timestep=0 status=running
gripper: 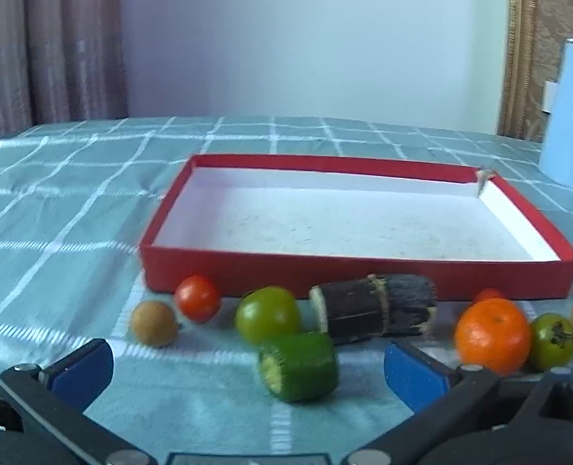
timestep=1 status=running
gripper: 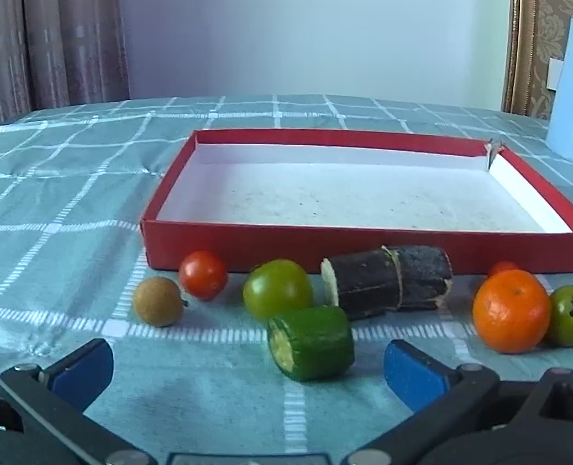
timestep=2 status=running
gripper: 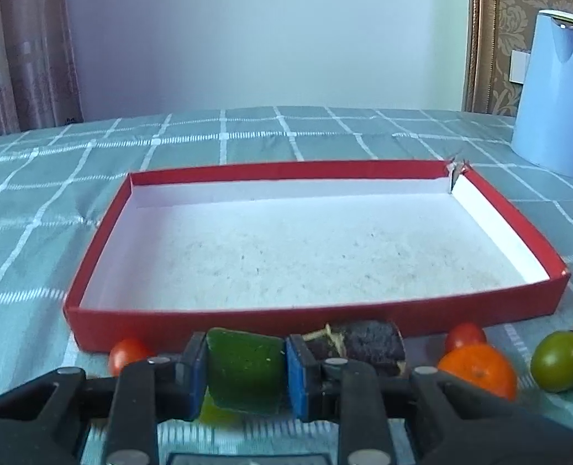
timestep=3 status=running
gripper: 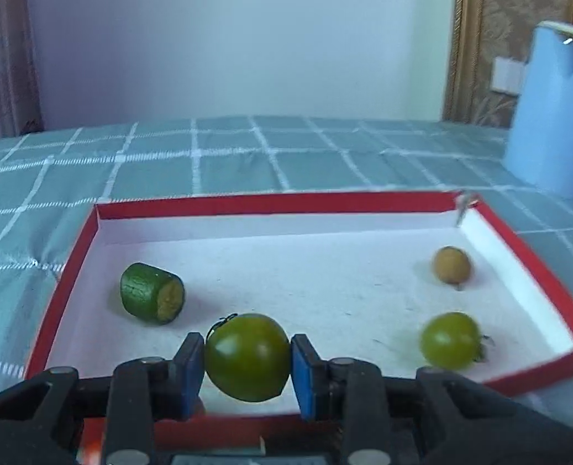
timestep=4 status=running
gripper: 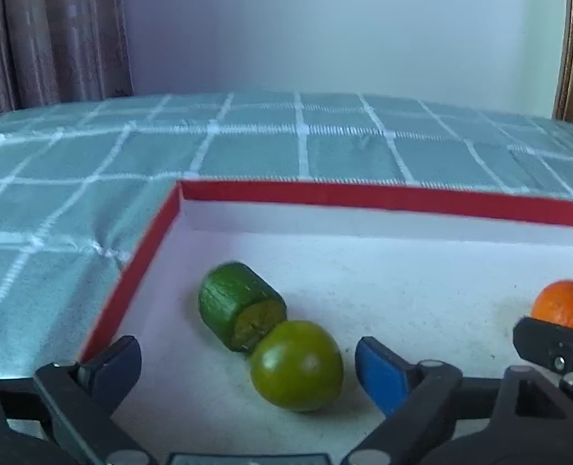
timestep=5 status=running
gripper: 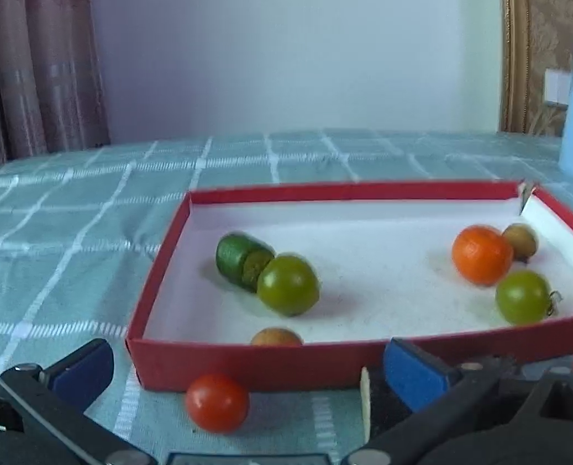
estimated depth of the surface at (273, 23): 42.5 inches
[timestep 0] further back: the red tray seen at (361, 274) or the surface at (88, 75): The surface at (88, 75)
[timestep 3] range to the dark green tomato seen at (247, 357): 5.4 inches
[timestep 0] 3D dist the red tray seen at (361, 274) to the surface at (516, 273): 4.4 inches
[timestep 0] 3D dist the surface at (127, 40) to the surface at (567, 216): 54.4 inches
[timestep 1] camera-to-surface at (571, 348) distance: 7.3 inches
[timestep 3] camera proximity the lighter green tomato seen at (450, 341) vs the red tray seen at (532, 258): The lighter green tomato
